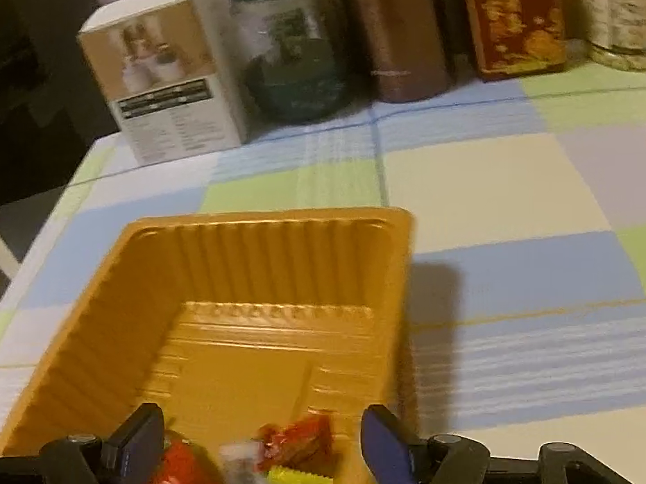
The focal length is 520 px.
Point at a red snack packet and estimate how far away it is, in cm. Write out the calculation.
Pixel: (304, 438)
Opposite edges: (261, 452), (331, 432)
Size in pixels = √((331 - 261)² + (452 - 432)²) = 73 px
Actual size ≈ 3.7 cm
Distance = focal length · actual size / size in pixels = 520 · 3.7 / 73 = 26.4 cm
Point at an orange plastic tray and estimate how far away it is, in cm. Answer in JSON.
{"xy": [238, 322], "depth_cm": 37.1}
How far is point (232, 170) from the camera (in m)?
0.529
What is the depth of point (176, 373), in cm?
35.6
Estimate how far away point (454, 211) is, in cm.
38.3
